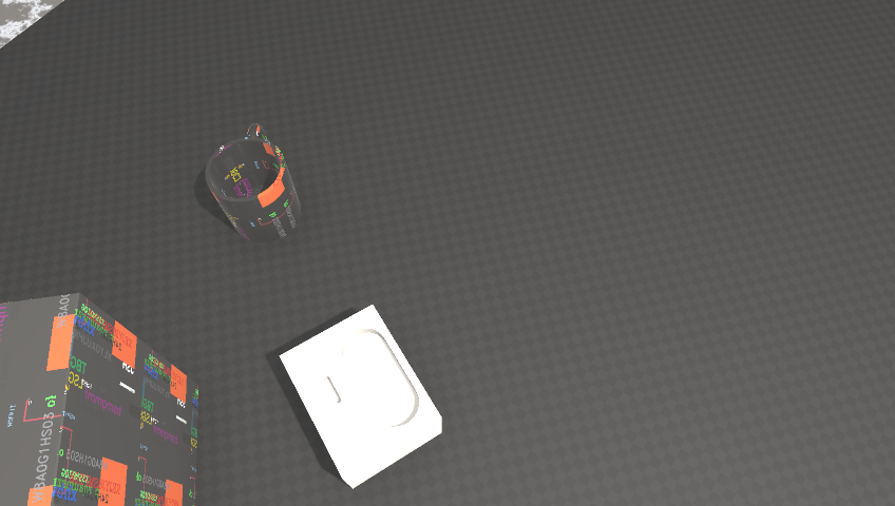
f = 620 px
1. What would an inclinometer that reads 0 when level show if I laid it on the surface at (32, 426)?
0 degrees
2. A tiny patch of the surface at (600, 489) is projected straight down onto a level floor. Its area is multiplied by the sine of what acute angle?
90 degrees
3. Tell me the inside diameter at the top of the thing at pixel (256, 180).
2.5 inches
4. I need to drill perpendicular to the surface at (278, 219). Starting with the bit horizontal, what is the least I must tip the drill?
1 degree
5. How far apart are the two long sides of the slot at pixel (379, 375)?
1.5 inches
